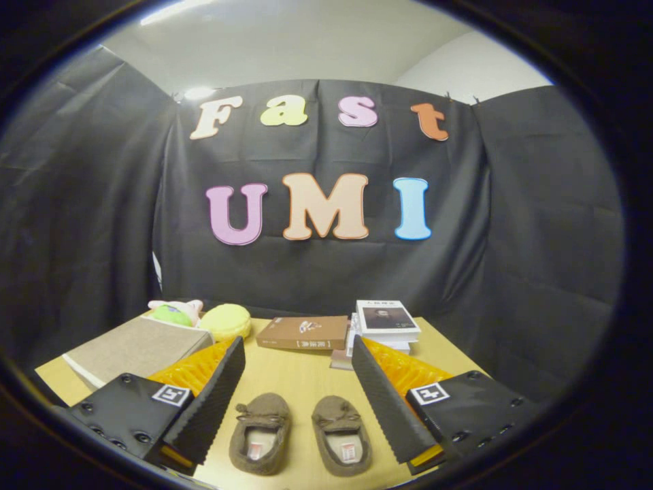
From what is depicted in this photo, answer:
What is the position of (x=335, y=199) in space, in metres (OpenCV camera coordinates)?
(0.042, -0.224, 0.945)

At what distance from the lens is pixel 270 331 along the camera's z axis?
0.623 metres

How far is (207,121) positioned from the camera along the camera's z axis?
0.918 meters

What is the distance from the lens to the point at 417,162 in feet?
3.058

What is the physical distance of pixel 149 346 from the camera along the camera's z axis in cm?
26.5

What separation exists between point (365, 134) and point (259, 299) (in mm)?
1027

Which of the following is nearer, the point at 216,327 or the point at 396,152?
the point at 216,327

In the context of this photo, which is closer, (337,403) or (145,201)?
(337,403)

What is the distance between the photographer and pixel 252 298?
97.3 cm

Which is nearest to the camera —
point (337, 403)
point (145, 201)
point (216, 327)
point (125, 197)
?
point (337, 403)

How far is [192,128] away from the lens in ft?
3.028

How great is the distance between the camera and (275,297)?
0.971m

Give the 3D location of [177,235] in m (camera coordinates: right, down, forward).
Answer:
(-0.751, -0.062, 0.948)

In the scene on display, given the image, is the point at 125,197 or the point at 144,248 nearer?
the point at 125,197

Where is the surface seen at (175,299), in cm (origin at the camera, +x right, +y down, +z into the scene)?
(-80.2, 33.1, 95.8)

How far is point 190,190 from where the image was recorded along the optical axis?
938mm

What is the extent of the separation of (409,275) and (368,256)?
8.35 inches

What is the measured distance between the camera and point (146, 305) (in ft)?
2.795

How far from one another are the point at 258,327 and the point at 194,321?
0.234 meters

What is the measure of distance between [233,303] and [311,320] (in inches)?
19.46

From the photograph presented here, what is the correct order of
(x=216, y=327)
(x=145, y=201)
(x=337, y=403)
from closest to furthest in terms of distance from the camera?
1. (x=337, y=403)
2. (x=216, y=327)
3. (x=145, y=201)

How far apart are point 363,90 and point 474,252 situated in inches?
43.93

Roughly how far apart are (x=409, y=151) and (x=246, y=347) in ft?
3.722
